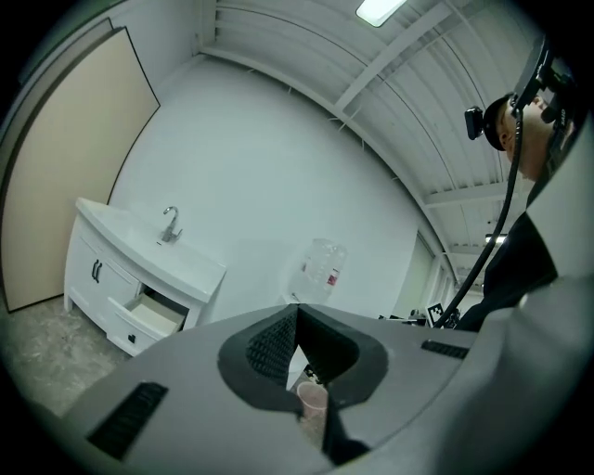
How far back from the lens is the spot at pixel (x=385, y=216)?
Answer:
Approximately 163.2 cm.
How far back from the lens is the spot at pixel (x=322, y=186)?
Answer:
Approximately 130.2 cm.
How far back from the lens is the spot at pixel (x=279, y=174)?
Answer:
Approximately 115.8 cm.
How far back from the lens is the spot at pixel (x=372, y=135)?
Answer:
Approximately 130.5 cm.
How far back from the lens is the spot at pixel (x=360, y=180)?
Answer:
Approximately 148.3 cm.
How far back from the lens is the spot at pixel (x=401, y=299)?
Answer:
Approximately 198.0 cm.
